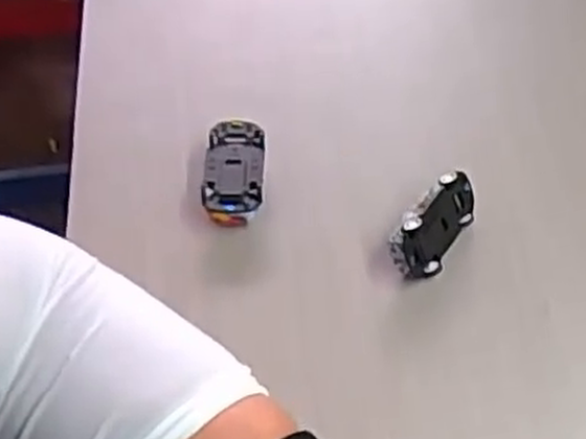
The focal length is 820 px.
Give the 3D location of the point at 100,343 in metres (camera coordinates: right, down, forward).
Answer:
(-0.068, 0.046, 0.312)

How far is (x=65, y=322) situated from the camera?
0.313m

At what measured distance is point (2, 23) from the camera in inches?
59.06

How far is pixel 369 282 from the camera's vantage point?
41.2 centimetres

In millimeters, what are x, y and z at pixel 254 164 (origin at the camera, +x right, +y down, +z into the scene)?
(-19, -28, 448)

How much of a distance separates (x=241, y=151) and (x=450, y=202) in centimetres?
11.6

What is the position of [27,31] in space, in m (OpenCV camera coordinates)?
(-0.423, -0.303, 1.469)

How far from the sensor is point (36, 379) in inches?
12.16

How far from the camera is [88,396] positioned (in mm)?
304

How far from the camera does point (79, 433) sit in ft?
0.998

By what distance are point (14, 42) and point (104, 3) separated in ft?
2.944

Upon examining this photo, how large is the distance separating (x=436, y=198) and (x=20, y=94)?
1324mm

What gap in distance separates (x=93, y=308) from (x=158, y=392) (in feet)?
0.139

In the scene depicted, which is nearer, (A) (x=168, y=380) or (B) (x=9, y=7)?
(A) (x=168, y=380)

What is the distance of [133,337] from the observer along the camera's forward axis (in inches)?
12.44

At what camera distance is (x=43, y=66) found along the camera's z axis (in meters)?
1.539

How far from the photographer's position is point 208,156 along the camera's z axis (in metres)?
0.457

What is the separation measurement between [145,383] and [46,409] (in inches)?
1.44
